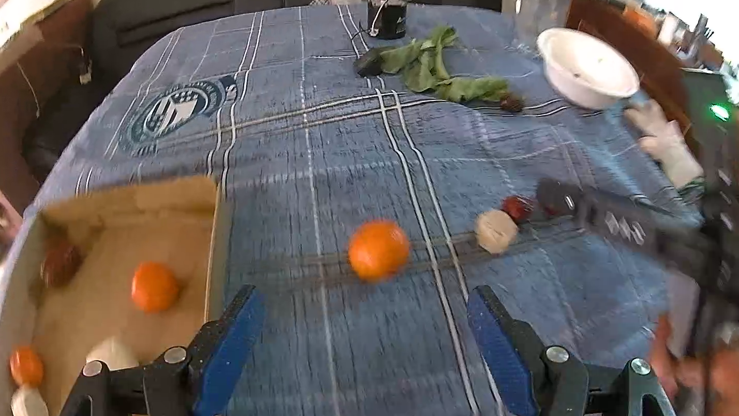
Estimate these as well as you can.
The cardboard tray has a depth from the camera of 16.5cm.
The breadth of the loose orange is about 3.6cm.
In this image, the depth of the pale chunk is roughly 19.6cm.
